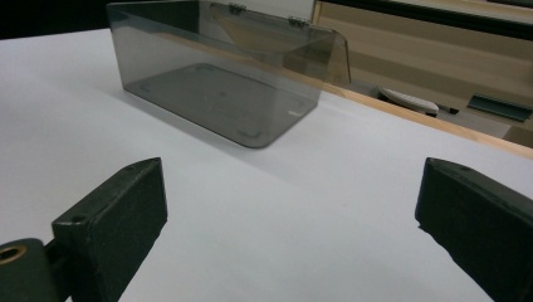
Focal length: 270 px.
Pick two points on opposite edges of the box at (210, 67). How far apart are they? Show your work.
Actual size ~ 25.0 cm
Edges: (115, 45), (319, 93)
Size in the image = sqrt((319 - 115)**2 + (93 - 45)**2) = 210 px
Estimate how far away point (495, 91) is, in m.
1.122
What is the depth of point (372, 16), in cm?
124.4
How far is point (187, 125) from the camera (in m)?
0.300
